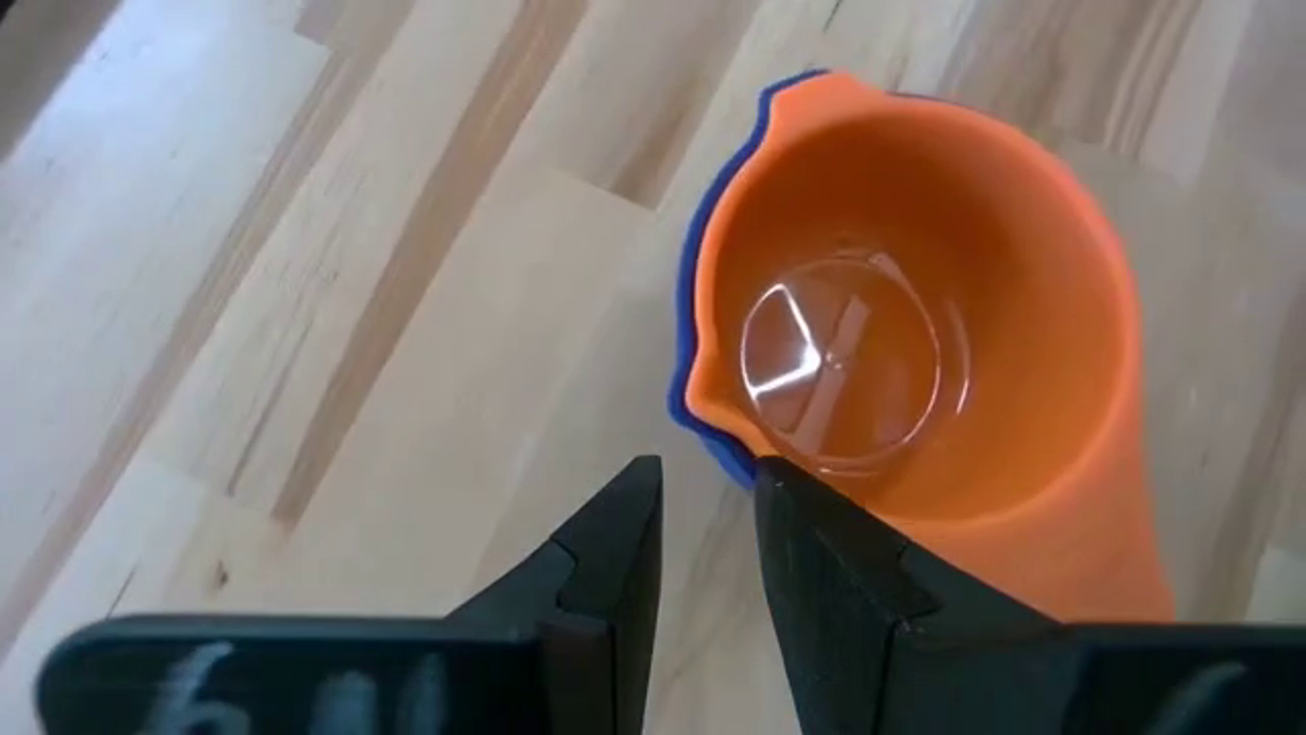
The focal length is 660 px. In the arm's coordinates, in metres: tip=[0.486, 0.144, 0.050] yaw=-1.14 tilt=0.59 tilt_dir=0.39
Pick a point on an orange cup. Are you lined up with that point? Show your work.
Orange cup: pixel (913, 309)
Spot straight below the gripper: (694, 505)
Error right in the picture ≈ 0.051 m
Error up in the picture ≈ 0.044 m
Picture right, in the arm's axes = (cos(yaw), sin(yaw)) = (cos(-1.14), sin(-1.14)) = (0.418, -0.909)
Picture up, in the arm's axes = (-sin(yaw), cos(yaw)) = (0.909, 0.418)
Move = error right × picture right + error up × picture up = 0.051 × (0.418, -0.909) + 0.044 × (0.909, 0.418) = (0.061, -0.028) m
Target = tip + move = (0.486, 0.144) + (0.061, -0.028) = (0.547, 0.116) m
Distance to move = √(0.061² + (-0.028)²) = 0.067 m
Lined up (within 0.02 m)? 0.067 ≥ 0.02, so no
